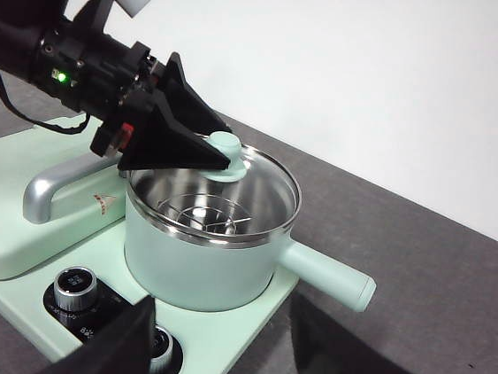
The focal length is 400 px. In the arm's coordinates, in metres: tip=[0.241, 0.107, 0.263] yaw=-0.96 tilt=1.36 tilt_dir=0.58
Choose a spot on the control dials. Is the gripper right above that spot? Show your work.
Control dials: pixel (74, 285)
Where the gripper would land: below the image
Offset right in the image ≈ -0.099 m
Offset up in the image ≈ 0.156 m
Image right, in the arm's axes = (cos(yaw), sin(yaw)) = (cos(-0.96), sin(-0.96)) = (0.574, -0.819)
Image up, in the arm's axes = (-sin(yaw), cos(yaw)) = (0.819, 0.574)
Move = offset right * image right + offset up * image up = -0.099 * (0.574, -0.819) + 0.156 * (0.819, 0.574) = (0.071, 0.171) m
Target = tip + move = (0.241, 0.107) + (0.071, 0.171) = (0.312, 0.278) m
Distance to move = sqrt(0.071^2 + 0.171^2) = 0.185 m
Lined up (within 0.02 m)? 0.185 >= 0.02, so no
